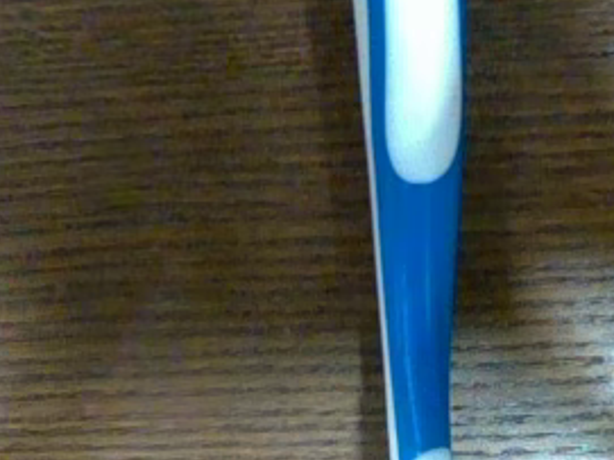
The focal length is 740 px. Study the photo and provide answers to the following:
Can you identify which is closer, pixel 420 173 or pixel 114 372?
pixel 420 173

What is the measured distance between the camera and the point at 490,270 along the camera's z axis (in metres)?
0.09

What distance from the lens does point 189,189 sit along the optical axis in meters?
0.08

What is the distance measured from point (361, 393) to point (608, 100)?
0.148 ft

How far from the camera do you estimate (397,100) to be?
70 mm

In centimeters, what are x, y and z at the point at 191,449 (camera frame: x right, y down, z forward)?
(-1.5, 2.8, 9.5)

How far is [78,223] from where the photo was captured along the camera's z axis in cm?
8.5

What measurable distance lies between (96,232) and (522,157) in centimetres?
4.9

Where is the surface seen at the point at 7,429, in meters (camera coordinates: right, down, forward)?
(-0.038, 0.025, 0.095)

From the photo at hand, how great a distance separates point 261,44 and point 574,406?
0.191ft

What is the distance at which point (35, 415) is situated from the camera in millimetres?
94

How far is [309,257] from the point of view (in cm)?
8.5

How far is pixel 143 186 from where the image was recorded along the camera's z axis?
0.08 meters

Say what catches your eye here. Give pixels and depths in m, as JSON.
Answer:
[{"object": "blue toothbrush", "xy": [408, 257], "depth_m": 0.075}]

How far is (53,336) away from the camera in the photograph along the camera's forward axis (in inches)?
3.55

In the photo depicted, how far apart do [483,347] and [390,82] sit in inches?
1.44
